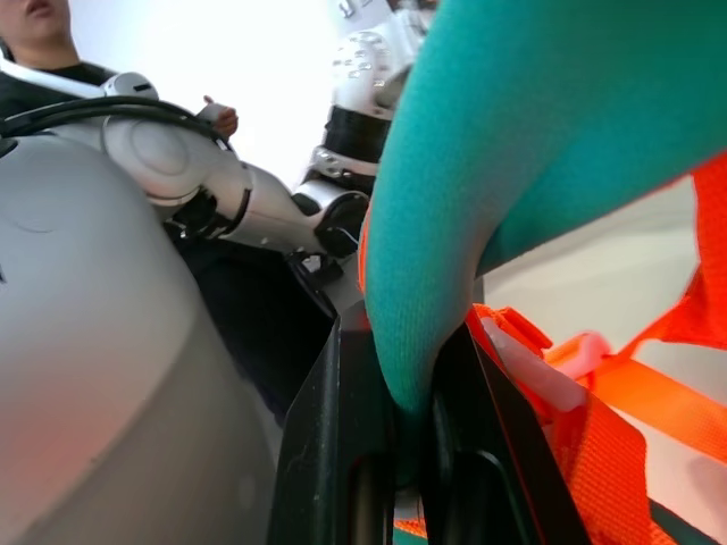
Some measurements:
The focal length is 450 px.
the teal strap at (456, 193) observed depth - 5.7 cm
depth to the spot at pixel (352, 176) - 35.7 cm
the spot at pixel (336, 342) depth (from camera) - 6.7 cm
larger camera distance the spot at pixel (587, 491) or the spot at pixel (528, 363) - the spot at pixel (528, 363)
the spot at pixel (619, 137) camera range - 6.1 cm
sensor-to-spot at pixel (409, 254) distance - 5.8 cm
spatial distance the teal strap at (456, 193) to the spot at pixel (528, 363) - 6.5 cm
